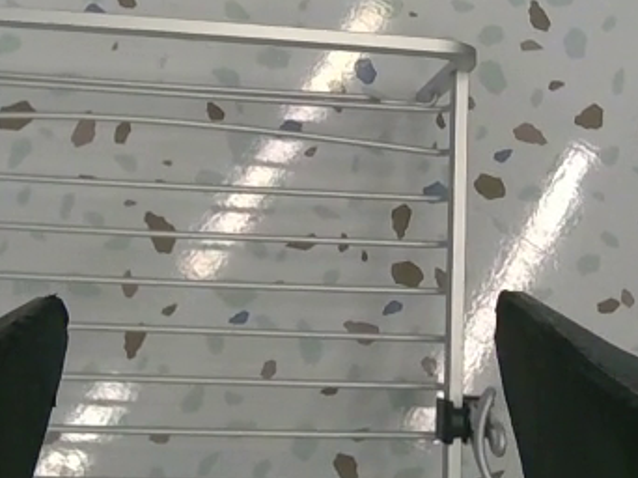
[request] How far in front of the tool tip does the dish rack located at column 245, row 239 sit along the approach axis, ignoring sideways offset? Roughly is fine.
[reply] 17 cm
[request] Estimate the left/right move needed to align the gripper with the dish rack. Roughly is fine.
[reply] 3 cm to the left
